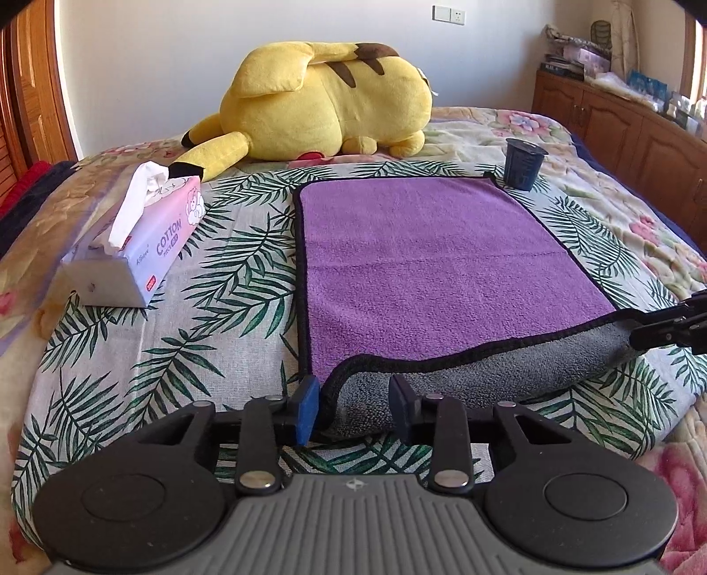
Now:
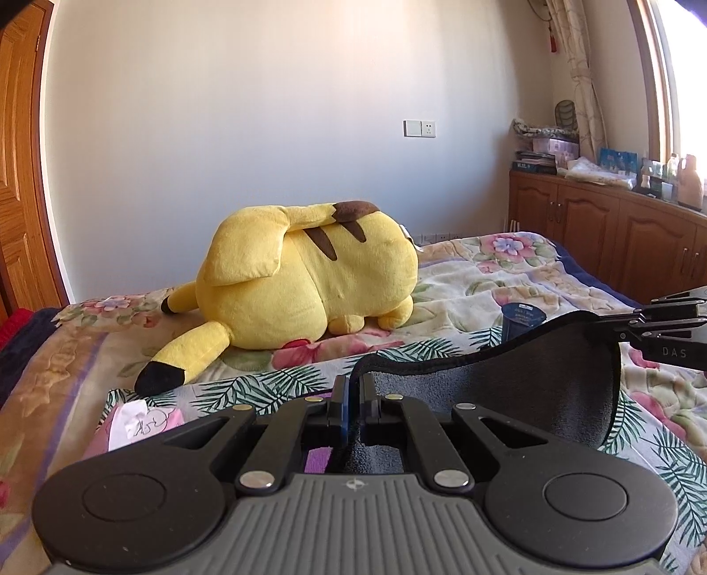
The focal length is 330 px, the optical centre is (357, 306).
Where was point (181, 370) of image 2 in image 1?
[201, 168]
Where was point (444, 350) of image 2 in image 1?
[450, 168]
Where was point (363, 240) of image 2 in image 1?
[381, 73]
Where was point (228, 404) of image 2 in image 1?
[242, 189]
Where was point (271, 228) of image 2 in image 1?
[296, 55]
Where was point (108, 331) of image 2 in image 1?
[128, 164]
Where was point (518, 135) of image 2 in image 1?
[549, 39]
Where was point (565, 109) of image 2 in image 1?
[602, 28]
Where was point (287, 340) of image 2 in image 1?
[303, 152]
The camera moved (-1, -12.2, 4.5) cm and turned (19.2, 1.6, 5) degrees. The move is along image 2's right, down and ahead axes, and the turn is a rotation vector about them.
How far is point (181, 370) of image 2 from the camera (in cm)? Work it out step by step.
Same point in image 1: (201, 168)
Lens distortion: too large to triangulate
Depth ≈ 39.6 cm
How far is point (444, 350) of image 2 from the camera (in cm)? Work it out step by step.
Same point in image 1: (450, 168)
Lens distortion: too large to triangulate
Depth ≈ 46.7 cm
